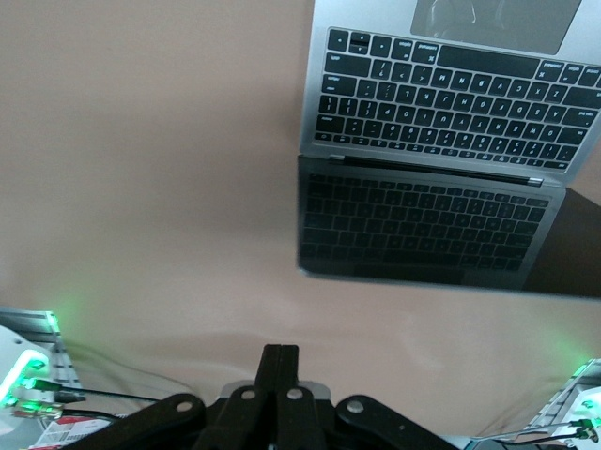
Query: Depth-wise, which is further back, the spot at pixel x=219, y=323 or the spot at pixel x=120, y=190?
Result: The spot at pixel x=219, y=323
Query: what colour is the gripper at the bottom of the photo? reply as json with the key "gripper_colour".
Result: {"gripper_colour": "black"}
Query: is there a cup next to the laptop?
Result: no, there's no cup next to the laptop.
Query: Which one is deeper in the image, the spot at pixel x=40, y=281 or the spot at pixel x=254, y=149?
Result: The spot at pixel x=40, y=281
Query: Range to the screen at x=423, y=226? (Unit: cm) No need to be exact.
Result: Approximately 27 cm
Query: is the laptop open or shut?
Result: the laptop is open.
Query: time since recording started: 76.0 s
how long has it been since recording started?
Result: it's been 76.0 s since recording started.
